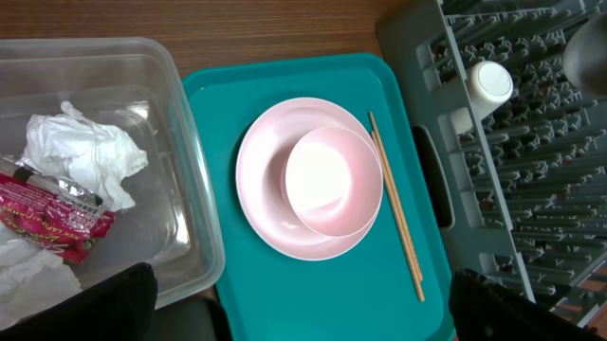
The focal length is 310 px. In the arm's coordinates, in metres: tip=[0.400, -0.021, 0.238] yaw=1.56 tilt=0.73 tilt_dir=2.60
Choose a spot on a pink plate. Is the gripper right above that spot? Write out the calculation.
Pink plate: at (302, 114)
Spot straight below the gripper: (221, 244)
Error right in the image ≈ 0.100 m
Error up in the image ≈ 0.141 m
Image right, in the arm's axes = (cos(yaw), sin(yaw)) = (cos(1.56), sin(1.56)) = (0.011, 1.000)
Image up, in the arm's axes = (-sin(yaw), cos(yaw)) = (-1.000, 0.011)
Move = error right × image right + error up × image up = 0.100 × (0.011, 1.000) + 0.141 × (-1.000, 0.011) = (-0.140, 0.102) m
Goal = tip + move = (0.400, -0.021) + (-0.140, 0.102) = (0.260, 0.081) m
Length of the move = √((-0.140)² + 0.102²) = 0.173 m
Lined up (within 0.02 m)? 0.173 ≥ 0.02, so no
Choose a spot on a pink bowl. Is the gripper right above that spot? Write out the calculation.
Pink bowl: at (334, 176)
Spot straight below the gripper: (221, 244)
Error right in the image ≈ 0.147 m
Error up in the image ≈ 0.071 m
Image right, in the arm's axes = (cos(yaw), sin(yaw)) = (cos(1.56), sin(1.56)) = (0.011, 1.000)
Image up, in the arm's axes = (-sin(yaw), cos(yaw)) = (-1.000, 0.011)
Move = error right × image right + error up × image up = 0.147 × (0.011, 1.000) + 0.071 × (-1.000, 0.011) = (-0.069, 0.148) m
Goal = tip + move = (0.400, -0.021) + (-0.069, 0.148) = (0.331, 0.127) m
Length of the move = √((-0.069)² + 0.148²) = 0.163 m
Lined up (within 0.02 m)? 0.163 ≥ 0.02, so no
